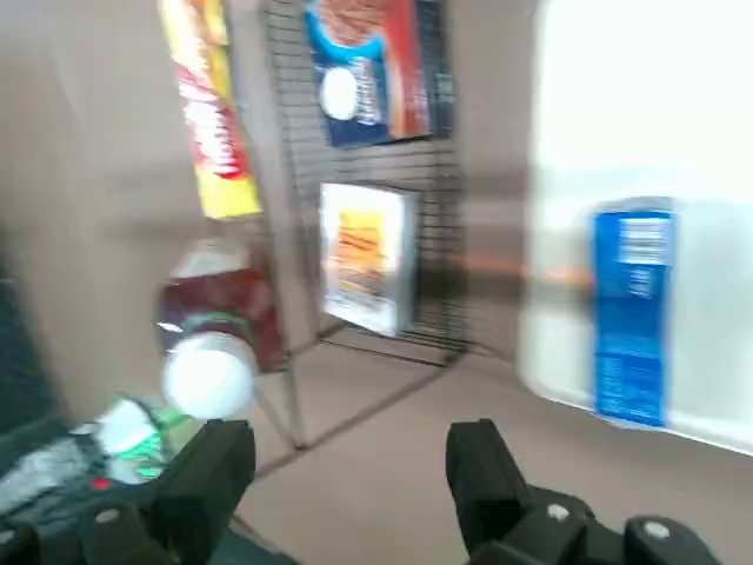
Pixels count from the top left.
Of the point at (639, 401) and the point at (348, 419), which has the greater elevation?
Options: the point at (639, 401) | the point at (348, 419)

the point at (639, 401)

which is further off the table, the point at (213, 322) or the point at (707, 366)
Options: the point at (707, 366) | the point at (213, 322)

the point at (213, 322)

